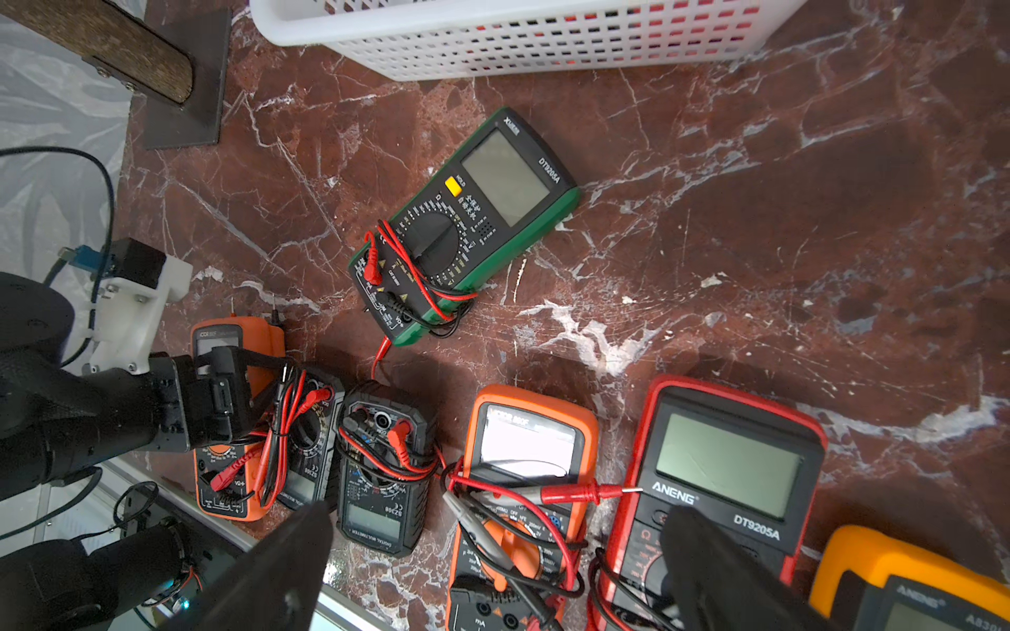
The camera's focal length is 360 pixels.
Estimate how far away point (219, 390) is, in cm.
26.5
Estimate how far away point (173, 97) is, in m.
0.407
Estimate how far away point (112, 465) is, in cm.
44.8
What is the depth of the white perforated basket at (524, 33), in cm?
21.3
